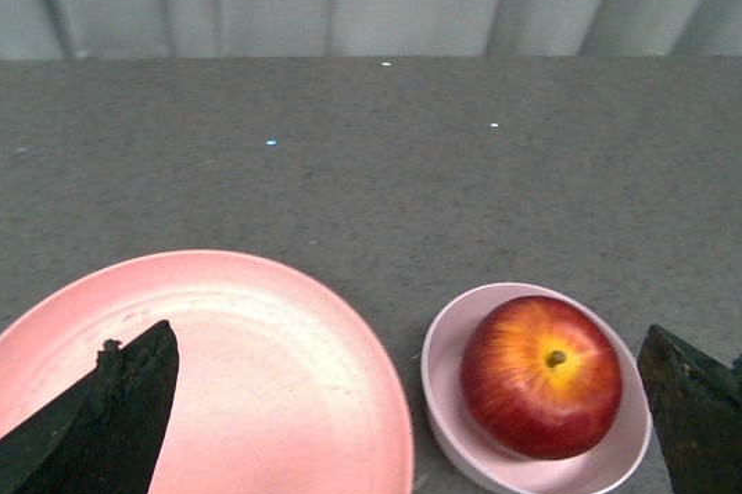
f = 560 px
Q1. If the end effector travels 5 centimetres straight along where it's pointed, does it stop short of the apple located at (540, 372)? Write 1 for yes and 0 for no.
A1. 1

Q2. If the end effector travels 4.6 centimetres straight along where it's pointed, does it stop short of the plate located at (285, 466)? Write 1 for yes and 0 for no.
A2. 1

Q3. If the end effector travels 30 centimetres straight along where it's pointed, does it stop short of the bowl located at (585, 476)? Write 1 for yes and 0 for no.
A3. 0

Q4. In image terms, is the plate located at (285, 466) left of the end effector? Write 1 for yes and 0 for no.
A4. 1

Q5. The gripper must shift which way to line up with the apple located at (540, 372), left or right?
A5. right

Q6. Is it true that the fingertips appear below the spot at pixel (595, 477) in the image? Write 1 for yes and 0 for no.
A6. 0

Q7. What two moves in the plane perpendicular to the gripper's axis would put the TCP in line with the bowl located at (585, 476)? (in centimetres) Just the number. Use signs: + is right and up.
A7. 10.9, -17.7

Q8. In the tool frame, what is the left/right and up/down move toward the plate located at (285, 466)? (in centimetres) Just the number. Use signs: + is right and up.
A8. -4.5, -17.3

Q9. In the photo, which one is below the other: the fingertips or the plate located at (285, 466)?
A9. the plate located at (285, 466)

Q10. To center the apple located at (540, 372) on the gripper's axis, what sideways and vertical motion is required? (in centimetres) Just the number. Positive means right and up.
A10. 7.9, -11.8

